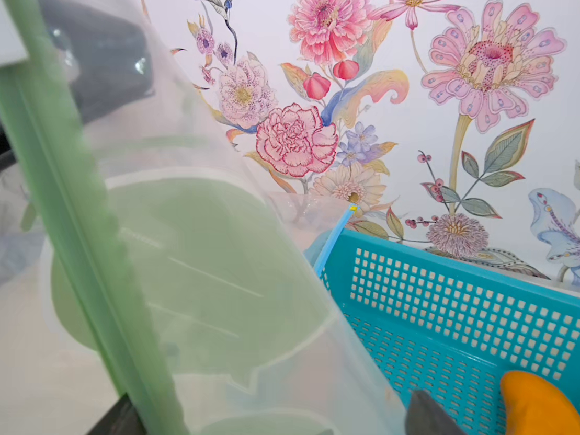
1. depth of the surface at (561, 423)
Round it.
32 centimetres.
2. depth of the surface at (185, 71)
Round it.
63 centimetres.
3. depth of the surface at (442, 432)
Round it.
8 centimetres.
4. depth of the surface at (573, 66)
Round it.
43 centimetres.
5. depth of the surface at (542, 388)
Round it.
36 centimetres.
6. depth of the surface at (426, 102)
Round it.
50 centimetres.
